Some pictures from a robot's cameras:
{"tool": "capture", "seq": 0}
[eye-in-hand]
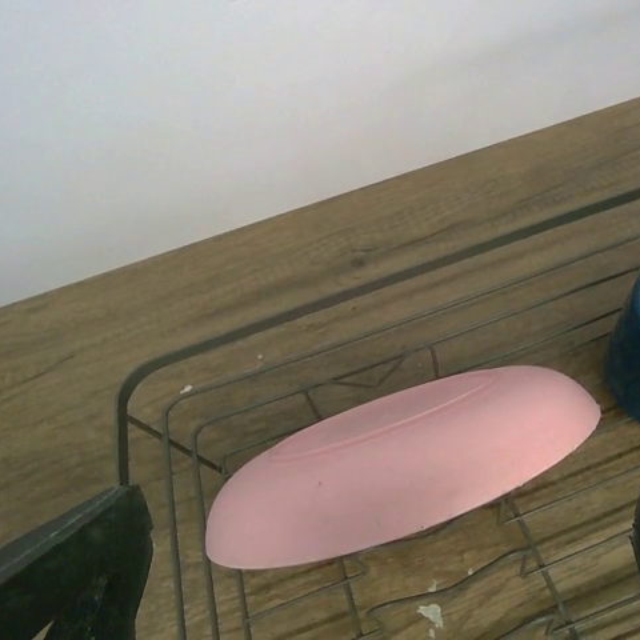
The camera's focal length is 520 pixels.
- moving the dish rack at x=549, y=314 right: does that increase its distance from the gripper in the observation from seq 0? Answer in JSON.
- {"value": true}
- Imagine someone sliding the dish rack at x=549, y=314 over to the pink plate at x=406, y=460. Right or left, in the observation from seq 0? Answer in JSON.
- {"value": "left"}
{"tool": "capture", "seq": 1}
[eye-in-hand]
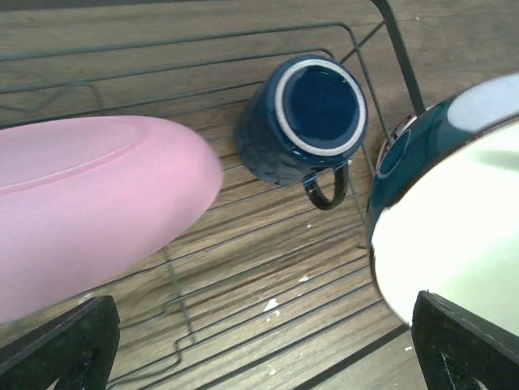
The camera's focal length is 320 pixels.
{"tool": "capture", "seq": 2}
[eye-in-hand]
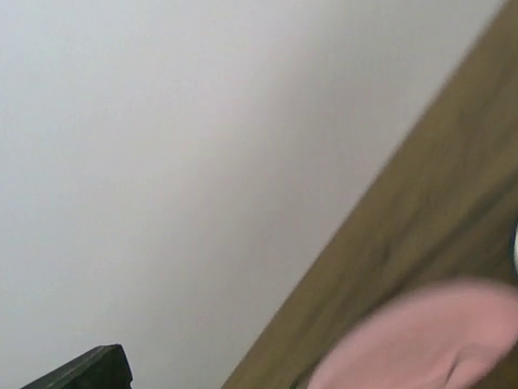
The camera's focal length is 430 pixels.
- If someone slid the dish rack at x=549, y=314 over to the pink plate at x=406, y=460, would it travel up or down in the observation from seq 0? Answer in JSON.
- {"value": "down"}
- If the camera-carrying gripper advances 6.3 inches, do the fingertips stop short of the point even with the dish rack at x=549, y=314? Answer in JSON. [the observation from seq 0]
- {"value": true}
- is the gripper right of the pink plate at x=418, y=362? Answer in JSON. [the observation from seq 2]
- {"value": false}
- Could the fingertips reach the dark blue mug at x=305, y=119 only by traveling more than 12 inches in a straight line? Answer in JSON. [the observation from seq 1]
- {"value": false}
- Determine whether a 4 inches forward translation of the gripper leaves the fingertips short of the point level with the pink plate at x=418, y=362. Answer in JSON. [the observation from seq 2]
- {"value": true}
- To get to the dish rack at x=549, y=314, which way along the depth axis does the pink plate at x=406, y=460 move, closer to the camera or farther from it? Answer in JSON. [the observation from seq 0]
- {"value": "farther"}
